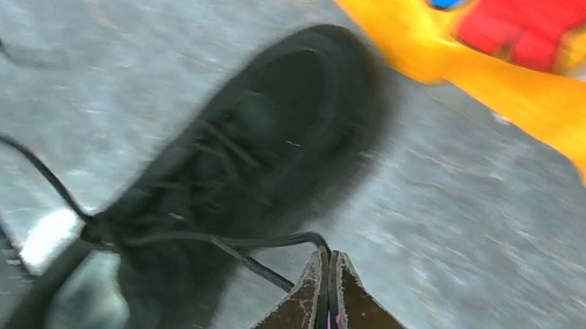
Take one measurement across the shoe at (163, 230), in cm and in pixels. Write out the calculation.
Actual span ~ 22.0 cm
Endpoints: (28, 304), (373, 117)
Span in pixels = sqrt((373 - 28)**2 + (304 - 117)**2) = 392 px
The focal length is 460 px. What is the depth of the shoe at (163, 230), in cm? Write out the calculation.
Distance from the camera = focal length * actual span / span in pixels = 460 * 22.0 / 392 = 25.8 cm
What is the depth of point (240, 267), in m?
0.322
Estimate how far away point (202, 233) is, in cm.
22.5
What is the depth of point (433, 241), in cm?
28.8
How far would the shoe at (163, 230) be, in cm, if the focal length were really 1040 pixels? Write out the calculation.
Distance from the camera = focal length * actual span / span in pixels = 1040 * 22.0 / 392 = 58.4 cm
